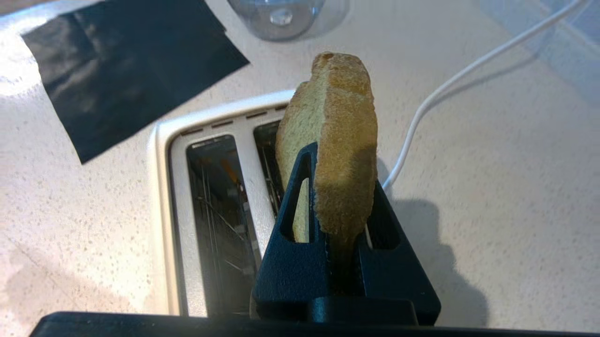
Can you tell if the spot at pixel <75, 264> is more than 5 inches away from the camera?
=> Yes.
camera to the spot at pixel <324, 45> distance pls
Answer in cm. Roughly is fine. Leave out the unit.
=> 43
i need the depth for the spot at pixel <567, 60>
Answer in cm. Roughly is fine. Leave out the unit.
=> 38
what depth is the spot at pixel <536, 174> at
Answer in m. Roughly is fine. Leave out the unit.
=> 0.34
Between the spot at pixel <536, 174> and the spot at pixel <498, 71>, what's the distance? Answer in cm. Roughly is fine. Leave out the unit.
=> 15
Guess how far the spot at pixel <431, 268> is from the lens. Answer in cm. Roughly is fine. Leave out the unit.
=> 30
